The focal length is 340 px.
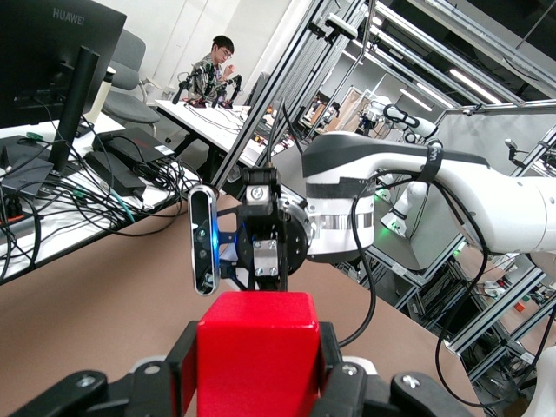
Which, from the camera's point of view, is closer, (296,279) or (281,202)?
(281,202)

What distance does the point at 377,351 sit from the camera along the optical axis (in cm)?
105.5

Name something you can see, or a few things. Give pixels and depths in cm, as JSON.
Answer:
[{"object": "red block", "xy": [257, 351], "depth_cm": 13.5}]

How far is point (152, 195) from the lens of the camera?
1.06 meters

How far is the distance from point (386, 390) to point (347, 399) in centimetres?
2.5

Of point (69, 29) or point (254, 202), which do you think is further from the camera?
point (69, 29)

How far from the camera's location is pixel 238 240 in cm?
35.7

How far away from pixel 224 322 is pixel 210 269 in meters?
0.22

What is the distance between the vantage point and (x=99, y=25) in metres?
0.84

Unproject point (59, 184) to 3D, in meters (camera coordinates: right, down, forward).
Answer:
(-0.520, -0.065, 0.785)

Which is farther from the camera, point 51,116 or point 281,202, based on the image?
point 51,116

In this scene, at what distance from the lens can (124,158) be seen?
107.9 centimetres

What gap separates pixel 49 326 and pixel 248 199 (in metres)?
0.45

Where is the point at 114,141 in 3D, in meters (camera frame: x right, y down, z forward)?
(-0.545, -0.233, 1.094)

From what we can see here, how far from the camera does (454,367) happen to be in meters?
1.27

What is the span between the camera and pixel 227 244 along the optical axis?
0.38 metres

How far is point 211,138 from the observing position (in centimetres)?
208.0

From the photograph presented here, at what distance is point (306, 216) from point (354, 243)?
0.239 ft
